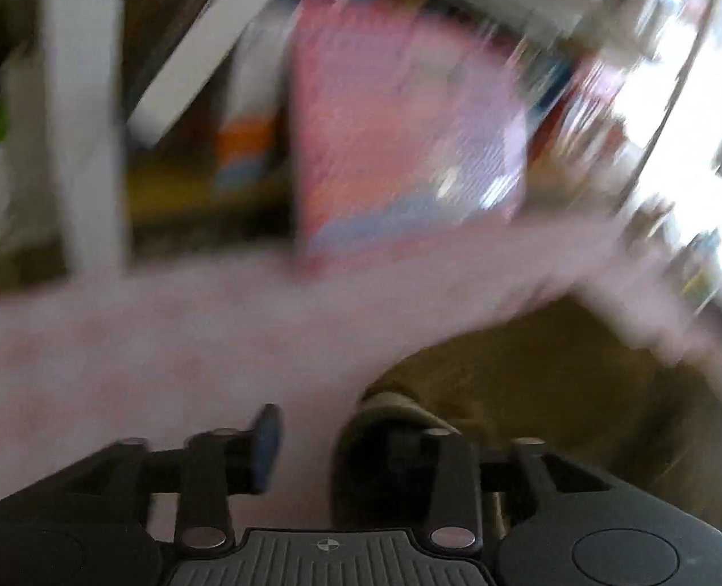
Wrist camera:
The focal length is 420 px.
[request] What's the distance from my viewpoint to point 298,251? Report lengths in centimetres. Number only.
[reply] 30.4
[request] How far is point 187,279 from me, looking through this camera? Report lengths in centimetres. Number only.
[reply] 27.6
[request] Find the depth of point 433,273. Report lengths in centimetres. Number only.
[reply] 36.2
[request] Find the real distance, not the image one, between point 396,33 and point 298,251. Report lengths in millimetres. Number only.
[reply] 199
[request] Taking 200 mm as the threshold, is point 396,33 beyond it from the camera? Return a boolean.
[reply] True
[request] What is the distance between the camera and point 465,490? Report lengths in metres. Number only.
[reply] 0.073
